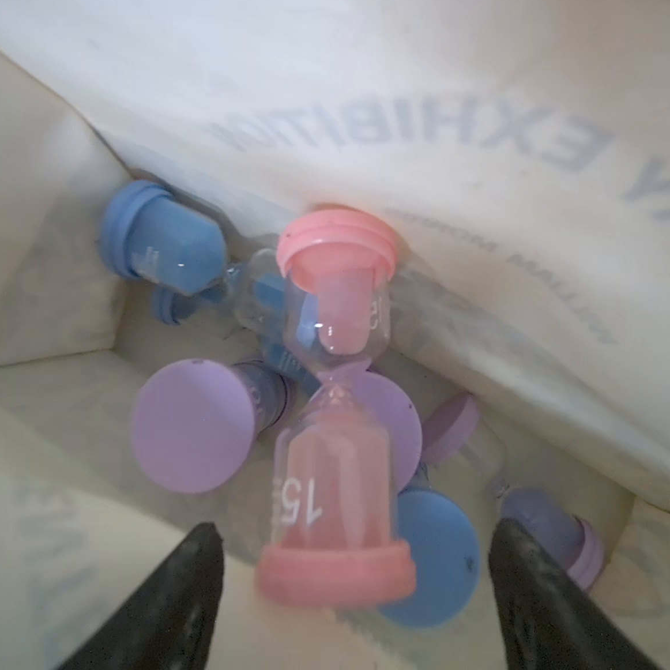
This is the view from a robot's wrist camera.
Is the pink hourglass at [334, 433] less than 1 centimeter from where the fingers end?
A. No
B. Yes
A
